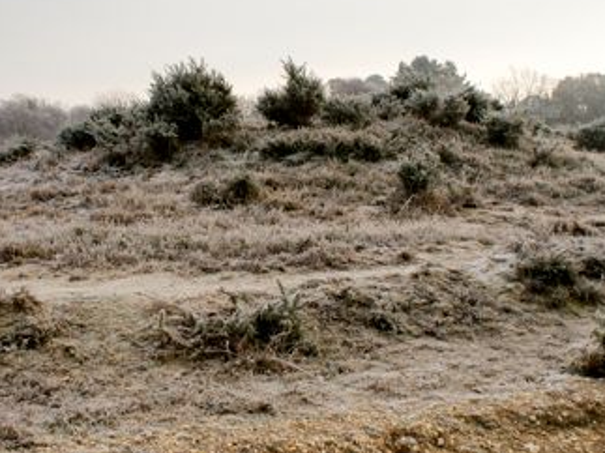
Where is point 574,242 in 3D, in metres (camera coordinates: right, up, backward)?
(3.64, -0.19, -10.84)

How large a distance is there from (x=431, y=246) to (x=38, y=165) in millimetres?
11330

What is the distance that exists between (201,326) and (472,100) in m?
15.2

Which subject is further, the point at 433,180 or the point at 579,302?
the point at 433,180

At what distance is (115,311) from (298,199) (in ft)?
21.3

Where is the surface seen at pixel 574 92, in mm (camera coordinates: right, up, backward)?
(20100, 10046, -58768)

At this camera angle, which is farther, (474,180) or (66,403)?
(474,180)

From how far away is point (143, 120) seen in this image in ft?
60.5

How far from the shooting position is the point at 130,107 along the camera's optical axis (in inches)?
773

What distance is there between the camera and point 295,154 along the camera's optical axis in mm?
16990

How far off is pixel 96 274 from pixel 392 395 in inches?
172

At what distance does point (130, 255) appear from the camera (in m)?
9.99

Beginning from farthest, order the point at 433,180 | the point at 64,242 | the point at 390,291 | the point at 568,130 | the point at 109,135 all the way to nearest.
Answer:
the point at 568,130 → the point at 109,135 → the point at 433,180 → the point at 64,242 → the point at 390,291

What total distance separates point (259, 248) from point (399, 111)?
11.1 m

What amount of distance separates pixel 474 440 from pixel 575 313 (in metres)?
3.35

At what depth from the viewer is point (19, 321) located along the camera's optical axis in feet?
24.2

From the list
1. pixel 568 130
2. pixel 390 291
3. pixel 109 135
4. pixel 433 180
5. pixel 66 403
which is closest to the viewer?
pixel 66 403

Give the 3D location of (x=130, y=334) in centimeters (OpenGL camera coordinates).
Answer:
(-166, -103, -741)

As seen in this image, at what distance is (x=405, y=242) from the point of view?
10.9 meters

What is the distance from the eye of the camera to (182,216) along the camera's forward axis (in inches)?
505

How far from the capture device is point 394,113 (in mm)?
20372

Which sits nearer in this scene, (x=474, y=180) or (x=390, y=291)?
(x=390, y=291)

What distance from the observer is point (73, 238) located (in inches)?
429
